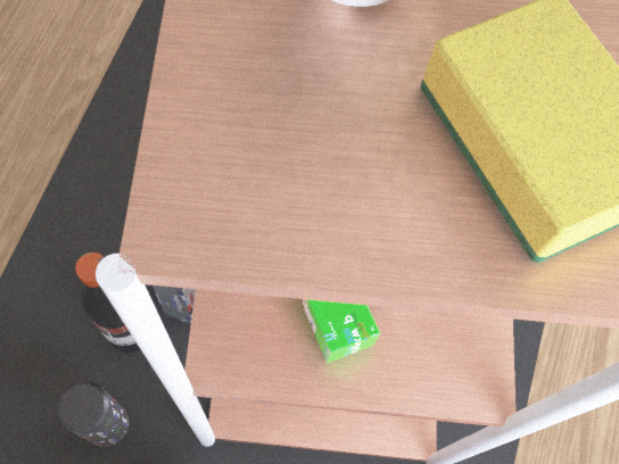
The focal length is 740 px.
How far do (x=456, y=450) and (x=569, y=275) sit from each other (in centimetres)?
45.1

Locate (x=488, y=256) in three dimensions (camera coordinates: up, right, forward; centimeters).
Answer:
(-1.1, 7.9, 33.4)

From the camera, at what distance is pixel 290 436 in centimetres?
86.1

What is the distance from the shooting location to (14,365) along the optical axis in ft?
2.899

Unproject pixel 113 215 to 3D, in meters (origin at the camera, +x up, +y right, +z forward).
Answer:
(0.022, -0.261, 0.967)

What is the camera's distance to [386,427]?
872mm

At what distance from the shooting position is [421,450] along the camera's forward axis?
86.4cm

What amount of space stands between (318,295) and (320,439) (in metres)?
0.574

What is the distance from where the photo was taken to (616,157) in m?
0.315

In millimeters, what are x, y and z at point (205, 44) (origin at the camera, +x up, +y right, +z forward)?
(94, -52, 369)

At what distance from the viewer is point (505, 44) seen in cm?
33.4

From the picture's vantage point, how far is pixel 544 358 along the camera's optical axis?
185.5 centimetres

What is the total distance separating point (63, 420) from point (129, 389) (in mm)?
150

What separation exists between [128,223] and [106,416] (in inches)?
18.62

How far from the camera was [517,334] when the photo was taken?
3.079 feet

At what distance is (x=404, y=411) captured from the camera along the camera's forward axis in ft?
1.946
